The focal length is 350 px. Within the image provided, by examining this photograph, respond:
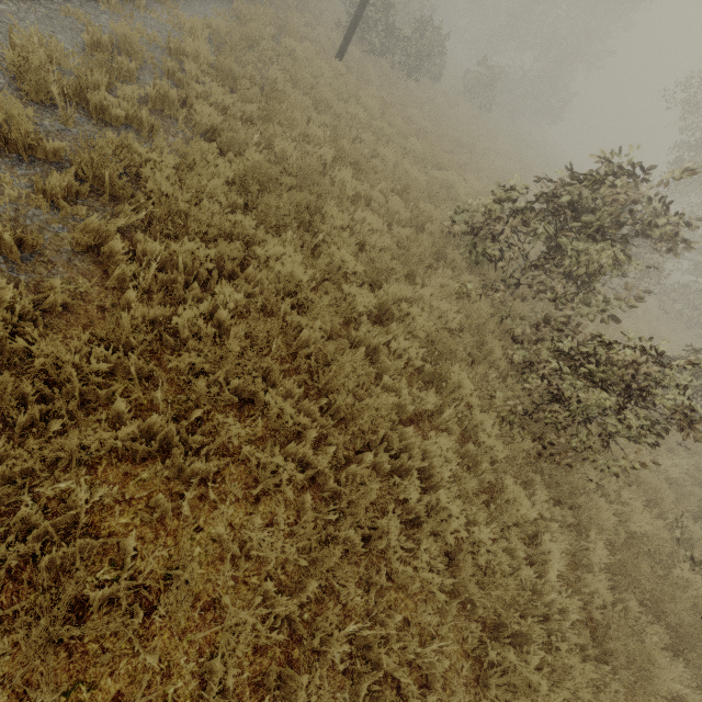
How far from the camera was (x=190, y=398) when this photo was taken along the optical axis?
3311 millimetres

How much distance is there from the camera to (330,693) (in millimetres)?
2730

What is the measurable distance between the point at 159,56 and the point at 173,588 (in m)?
8.94

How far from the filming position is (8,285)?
294cm

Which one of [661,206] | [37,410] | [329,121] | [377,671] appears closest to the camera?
[37,410]

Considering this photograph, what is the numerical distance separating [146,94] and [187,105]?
0.61m

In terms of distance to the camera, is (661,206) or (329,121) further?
(329,121)

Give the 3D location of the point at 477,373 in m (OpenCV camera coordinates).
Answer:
(1.90, 0.34, 5.27)

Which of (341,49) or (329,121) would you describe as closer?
(329,121)

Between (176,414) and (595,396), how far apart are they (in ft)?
16.1

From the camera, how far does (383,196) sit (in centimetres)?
818

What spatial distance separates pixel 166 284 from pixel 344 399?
2.49 meters

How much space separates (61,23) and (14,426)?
711 centimetres

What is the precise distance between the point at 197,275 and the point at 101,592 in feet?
10.4

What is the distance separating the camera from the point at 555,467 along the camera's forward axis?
5.47 m

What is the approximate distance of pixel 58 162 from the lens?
413 centimetres

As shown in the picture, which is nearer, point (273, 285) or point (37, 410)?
point (37, 410)

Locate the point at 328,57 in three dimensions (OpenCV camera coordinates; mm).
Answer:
(-823, -10743, 12852)

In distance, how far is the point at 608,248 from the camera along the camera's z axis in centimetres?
568

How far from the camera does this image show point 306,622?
2918 millimetres

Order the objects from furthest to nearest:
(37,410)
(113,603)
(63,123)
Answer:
(63,123) > (37,410) > (113,603)

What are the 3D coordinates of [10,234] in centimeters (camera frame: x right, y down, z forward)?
(-306, -105, 316)

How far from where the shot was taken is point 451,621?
3.53 metres
